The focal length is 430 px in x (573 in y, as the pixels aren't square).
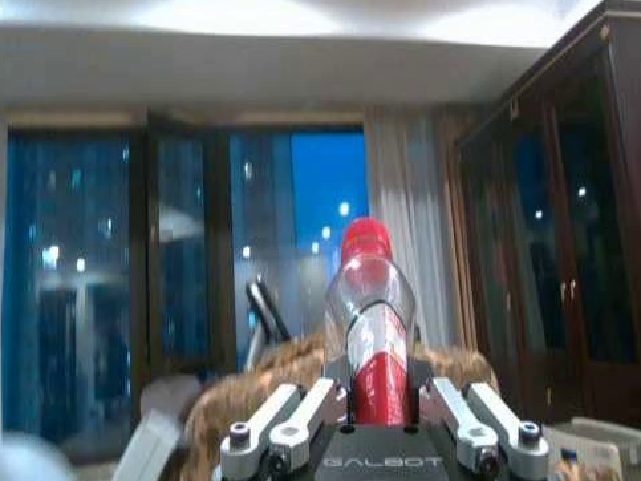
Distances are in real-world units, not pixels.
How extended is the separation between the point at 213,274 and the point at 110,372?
0.77 meters

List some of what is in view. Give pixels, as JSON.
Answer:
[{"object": "clear bottle", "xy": [370, 332]}]

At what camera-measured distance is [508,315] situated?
257.1cm

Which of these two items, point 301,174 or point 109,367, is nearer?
point 109,367

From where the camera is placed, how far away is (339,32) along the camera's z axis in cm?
227.0

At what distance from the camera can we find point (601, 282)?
6.158 feet

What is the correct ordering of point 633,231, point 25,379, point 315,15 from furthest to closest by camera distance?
point 25,379
point 315,15
point 633,231

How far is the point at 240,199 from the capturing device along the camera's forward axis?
3.12 meters

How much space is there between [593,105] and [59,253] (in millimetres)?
3110

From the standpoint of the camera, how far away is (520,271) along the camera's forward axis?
8.075 ft

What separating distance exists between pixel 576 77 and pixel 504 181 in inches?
27.07

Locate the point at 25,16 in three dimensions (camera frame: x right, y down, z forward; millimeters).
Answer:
(-1335, -763, 2025)

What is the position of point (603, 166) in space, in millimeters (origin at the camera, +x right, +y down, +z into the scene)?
(1267, -248, 1843)

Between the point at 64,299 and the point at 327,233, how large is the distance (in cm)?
175.5

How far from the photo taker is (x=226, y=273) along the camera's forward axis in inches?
119.36

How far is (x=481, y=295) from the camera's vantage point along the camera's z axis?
9.485 feet

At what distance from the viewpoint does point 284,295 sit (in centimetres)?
314.4
